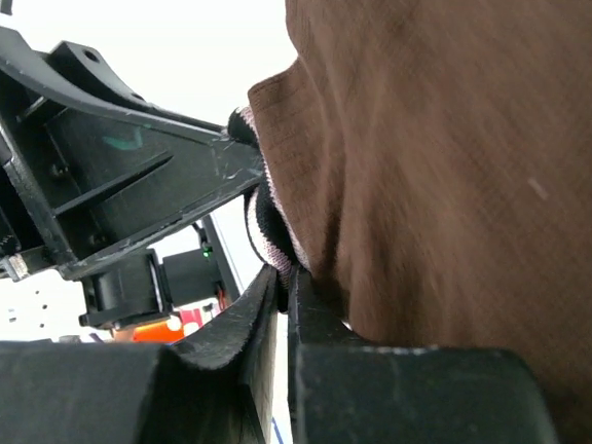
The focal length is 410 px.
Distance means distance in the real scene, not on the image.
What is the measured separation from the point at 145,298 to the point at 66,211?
0.301m

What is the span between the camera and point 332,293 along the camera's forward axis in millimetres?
132

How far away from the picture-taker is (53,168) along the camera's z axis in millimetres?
157

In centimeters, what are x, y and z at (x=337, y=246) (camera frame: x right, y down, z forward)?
(1.3, 0.8, 12.6)

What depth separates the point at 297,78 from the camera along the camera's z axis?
12.5 centimetres

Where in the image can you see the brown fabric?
[446, 152]

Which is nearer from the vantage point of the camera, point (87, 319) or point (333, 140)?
point (333, 140)

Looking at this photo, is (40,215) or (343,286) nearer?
(343,286)

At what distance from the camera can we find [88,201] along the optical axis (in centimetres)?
15.6

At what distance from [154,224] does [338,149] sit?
0.256ft

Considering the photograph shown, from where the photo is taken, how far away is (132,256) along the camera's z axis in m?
0.439

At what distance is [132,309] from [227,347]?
38.7 centimetres

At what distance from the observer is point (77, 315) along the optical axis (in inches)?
16.34

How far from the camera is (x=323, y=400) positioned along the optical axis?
0.101 ft

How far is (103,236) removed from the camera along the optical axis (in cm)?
16.2

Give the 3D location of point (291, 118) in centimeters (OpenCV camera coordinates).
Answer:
(-0.1, -3.2, 12.6)

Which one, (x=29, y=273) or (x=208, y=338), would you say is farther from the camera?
(x=29, y=273)

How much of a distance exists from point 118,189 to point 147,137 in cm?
2.4
